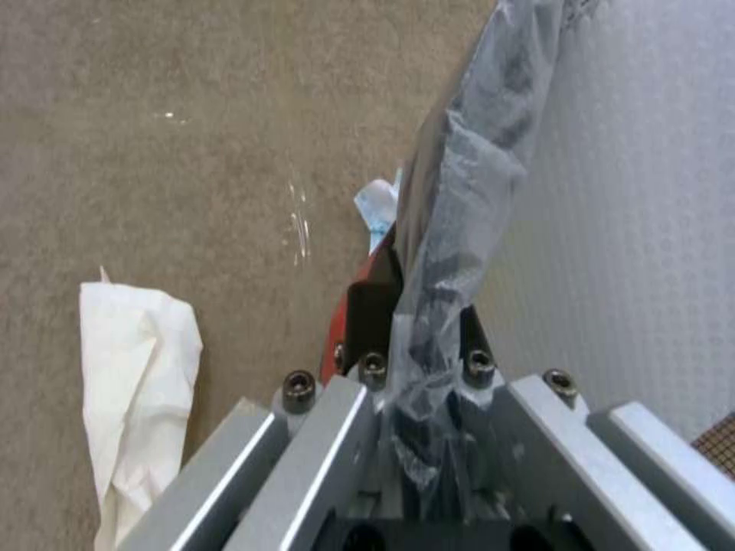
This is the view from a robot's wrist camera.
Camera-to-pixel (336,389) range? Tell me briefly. About 8.8 centimeters.
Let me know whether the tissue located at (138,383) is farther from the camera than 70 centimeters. No
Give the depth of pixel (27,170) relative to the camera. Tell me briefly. Roughly 37.9 centimeters from the viewpoint.
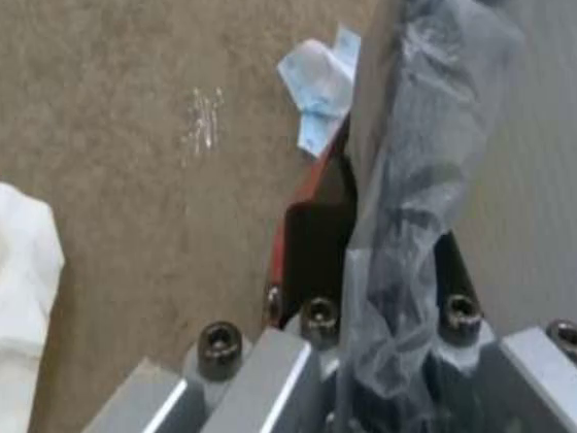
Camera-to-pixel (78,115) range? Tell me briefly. About 38.9 centimeters.
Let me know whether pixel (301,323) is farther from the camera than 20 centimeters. No
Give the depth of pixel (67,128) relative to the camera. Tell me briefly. Roughly 38.4 centimeters from the viewpoint.
